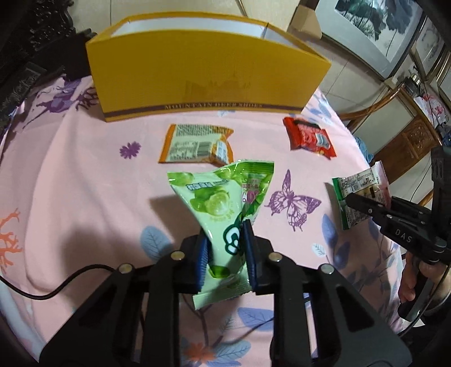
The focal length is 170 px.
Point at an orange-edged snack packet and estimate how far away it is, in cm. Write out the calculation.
Location: (196, 145)
Edge pixels: (164, 142), (230, 146)
Apparent span = sqrt((230 - 164)**2 + (146 - 142)**2) = 66 px
Real span ~ 7.7 cm
Distance from the camera = focal length * real span / apparent span = 170 * 7.7 / 66 = 19.8 cm
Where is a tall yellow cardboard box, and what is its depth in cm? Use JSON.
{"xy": [209, 71], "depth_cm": 17.4}
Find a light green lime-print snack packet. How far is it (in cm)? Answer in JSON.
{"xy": [223, 198], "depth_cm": 11.0}
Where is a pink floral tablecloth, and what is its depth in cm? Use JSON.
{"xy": [84, 175], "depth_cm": 15.0}
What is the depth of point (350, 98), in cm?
63.7
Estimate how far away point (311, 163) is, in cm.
22.8
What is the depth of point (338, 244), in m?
0.173
